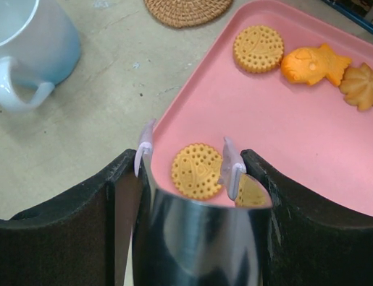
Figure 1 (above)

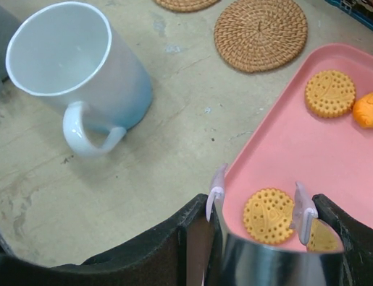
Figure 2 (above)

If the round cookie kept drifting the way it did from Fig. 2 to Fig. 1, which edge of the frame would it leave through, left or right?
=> Left.
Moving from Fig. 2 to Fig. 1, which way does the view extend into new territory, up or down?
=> Down.
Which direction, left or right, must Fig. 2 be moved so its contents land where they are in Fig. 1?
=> Left.
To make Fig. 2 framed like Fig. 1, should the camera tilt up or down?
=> Down.
